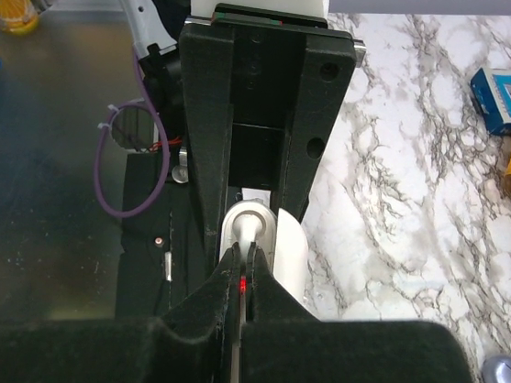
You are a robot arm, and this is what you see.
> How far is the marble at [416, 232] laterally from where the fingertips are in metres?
0.219 meters to the right
